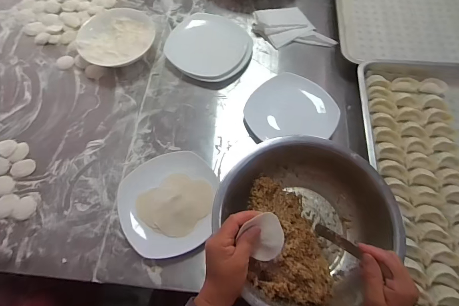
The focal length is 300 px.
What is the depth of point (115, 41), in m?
0.688
